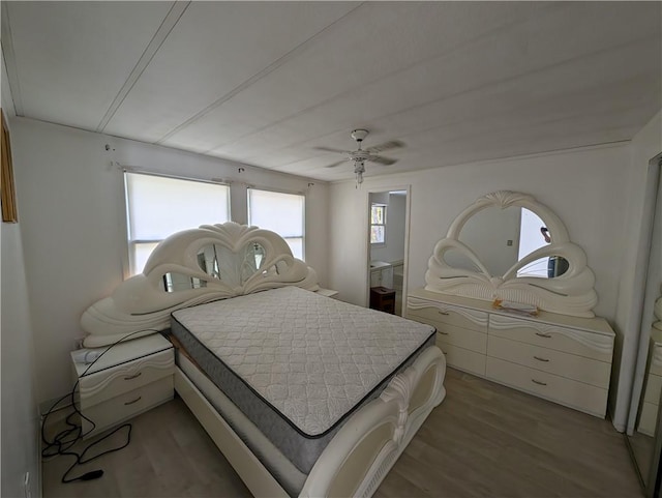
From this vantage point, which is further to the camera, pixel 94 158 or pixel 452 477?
pixel 94 158

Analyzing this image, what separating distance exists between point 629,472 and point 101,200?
4623 mm

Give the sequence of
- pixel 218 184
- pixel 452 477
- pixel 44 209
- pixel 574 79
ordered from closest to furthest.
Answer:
1. pixel 574 79
2. pixel 452 477
3. pixel 44 209
4. pixel 218 184

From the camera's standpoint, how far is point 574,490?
155cm

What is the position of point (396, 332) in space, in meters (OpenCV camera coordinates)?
(0.55, 0.70, 2.10)

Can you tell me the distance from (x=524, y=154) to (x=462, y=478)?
300cm

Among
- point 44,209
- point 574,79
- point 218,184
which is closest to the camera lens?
point 574,79

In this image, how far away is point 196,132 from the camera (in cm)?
222

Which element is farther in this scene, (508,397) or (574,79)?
(508,397)

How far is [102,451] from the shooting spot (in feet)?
5.85

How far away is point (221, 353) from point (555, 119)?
116 inches

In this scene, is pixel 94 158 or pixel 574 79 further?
pixel 94 158

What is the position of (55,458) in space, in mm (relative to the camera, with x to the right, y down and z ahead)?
(-1914, 1451, 1741)

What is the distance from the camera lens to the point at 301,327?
2195mm

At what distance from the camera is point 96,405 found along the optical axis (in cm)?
187

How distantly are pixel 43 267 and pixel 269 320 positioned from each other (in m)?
1.94

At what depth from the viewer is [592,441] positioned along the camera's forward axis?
1.91 m

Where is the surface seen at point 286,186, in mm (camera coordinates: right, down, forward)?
(-711, -981, 3965)

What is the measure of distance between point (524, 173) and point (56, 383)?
500 centimetres

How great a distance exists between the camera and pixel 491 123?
6.34 ft

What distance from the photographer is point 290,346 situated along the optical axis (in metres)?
1.86

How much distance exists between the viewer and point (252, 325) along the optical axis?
2217 mm

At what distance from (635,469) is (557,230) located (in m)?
1.93
